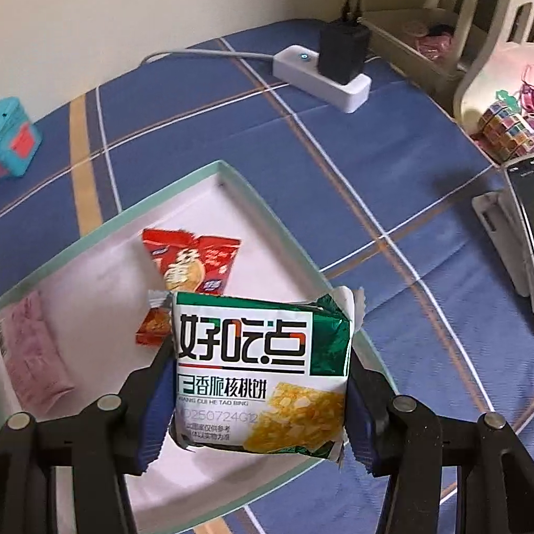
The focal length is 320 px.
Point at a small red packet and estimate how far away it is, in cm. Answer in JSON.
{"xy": [190, 264], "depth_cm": 20.3}
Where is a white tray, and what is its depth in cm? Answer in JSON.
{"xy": [94, 288], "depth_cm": 25.2}
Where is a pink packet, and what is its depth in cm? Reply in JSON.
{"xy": [36, 368], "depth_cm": 19.1}
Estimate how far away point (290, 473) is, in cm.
17.2
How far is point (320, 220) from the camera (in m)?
0.27
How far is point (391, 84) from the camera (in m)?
0.35
